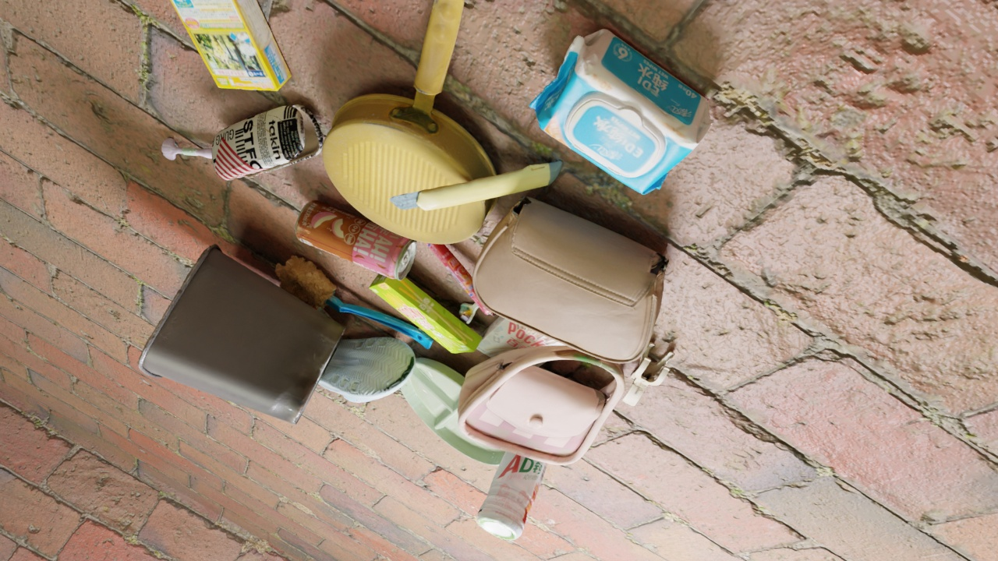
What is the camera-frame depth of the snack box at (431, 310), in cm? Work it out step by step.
Edge pixels: (377, 275), (474, 350)
Real size across the view: about 16.8 cm
Size in the image = sqrt((474 - 377)^2 + (350 - 275)^2) = 123 px
Focal length: about 720 px
Depth = focal length * real size / size in the image = 720 * 16.8 / 123 = 98.3 cm
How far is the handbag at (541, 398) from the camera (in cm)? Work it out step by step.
Edge pixels: (458, 395), (623, 394)
Real size across the view: about 21.9 cm
Size in the image = sqrt((623 - 458)^2 + (395 - 394)^2) = 165 px
Depth = focal length * real size / size in the image = 720 * 21.9 / 165 = 95.6 cm
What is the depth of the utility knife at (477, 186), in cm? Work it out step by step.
Edge pixels: (396, 207), (561, 169)
Real size across the view: about 16.9 cm
Size in the image = sqrt((561 - 396)^2 + (207 - 169)^2) = 169 px
Depth = focal length * real size / size in the image = 720 * 16.9 / 169 = 72.0 cm
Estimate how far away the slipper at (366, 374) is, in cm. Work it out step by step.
Edge pixels: (324, 370), (411, 370)
Real size across the view: about 13.9 cm
Size in the image = 411 - 324 = 87 px
Depth = focal length * real size / size in the image = 720 * 13.9 / 87 = 115.0 cm
